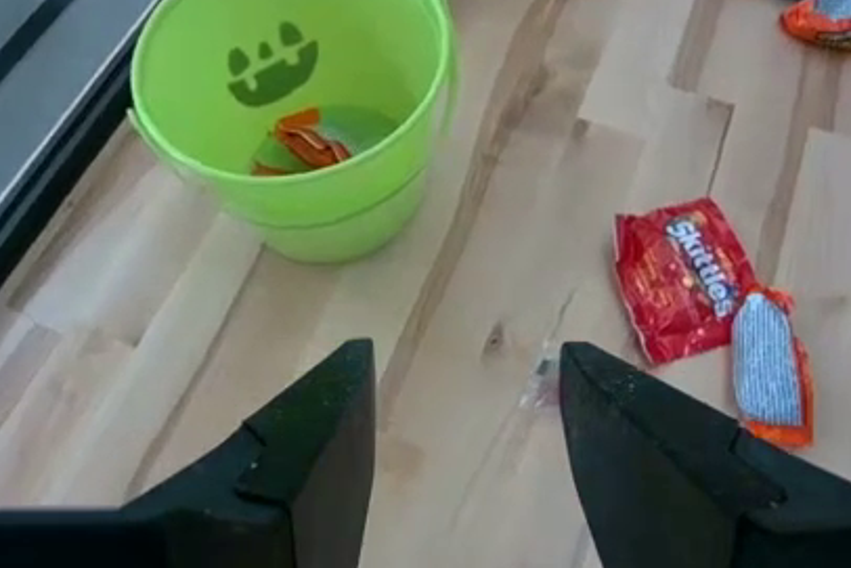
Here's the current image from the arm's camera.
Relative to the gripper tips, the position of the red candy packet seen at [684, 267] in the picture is higher.
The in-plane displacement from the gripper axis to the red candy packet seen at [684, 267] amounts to 13.7 cm right and 7.7 cm down.
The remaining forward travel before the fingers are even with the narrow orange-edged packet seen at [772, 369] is 19.0 cm.
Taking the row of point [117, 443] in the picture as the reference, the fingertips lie above it.
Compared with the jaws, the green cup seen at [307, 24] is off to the left.
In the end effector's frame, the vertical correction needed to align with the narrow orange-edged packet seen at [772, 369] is 10.9 cm down.
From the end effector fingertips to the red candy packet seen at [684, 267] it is 29.0 cm.
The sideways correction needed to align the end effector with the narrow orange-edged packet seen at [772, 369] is 16.4 cm right.
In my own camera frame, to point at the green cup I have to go up.
